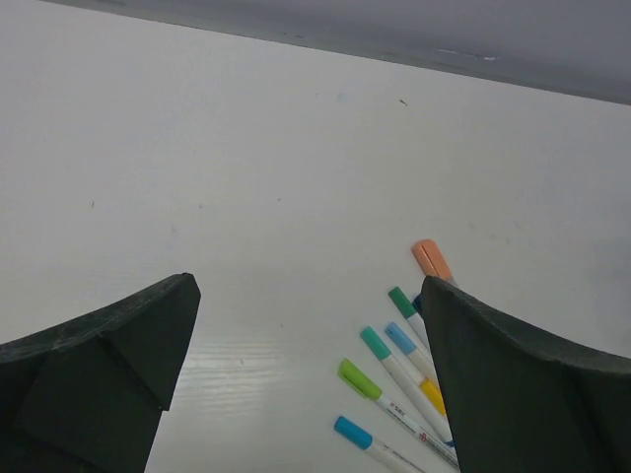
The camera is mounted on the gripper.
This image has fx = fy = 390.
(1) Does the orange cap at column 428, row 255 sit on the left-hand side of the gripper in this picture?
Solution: No.
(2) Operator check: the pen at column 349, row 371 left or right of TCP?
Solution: Right.
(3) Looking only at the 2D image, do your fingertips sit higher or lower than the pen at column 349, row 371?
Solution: Higher.
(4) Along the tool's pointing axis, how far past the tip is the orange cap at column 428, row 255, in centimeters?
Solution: Around 15.3 cm.
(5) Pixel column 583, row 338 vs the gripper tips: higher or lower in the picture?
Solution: Lower.
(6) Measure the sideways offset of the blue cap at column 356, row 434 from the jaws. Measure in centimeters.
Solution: Right by 3.4 cm.
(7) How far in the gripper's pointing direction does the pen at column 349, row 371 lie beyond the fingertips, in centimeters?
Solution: Around 3.7 cm.
